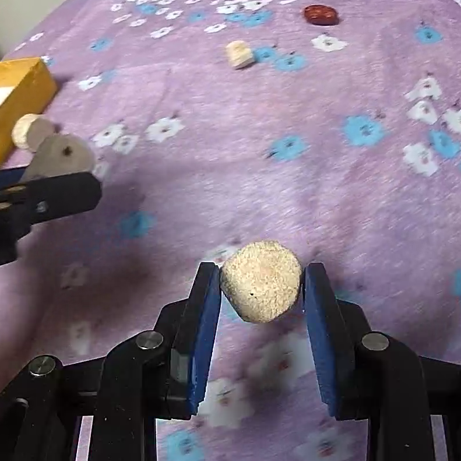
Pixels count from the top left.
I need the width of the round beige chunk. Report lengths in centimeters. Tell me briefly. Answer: The width of the round beige chunk is 2.7 centimetres.
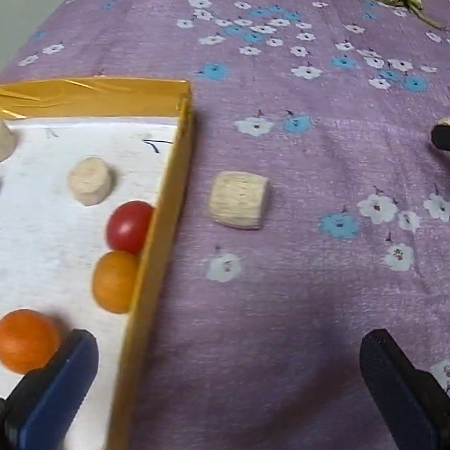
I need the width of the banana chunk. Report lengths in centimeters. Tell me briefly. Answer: The width of the banana chunk is 3.1 centimetres.
